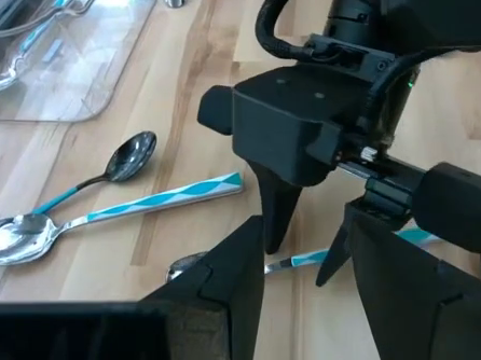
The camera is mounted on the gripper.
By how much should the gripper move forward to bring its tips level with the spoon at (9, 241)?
~11.7cm
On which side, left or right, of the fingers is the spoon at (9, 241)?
left
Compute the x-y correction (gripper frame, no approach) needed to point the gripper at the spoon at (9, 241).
left: 20.2cm / down: 7.8cm
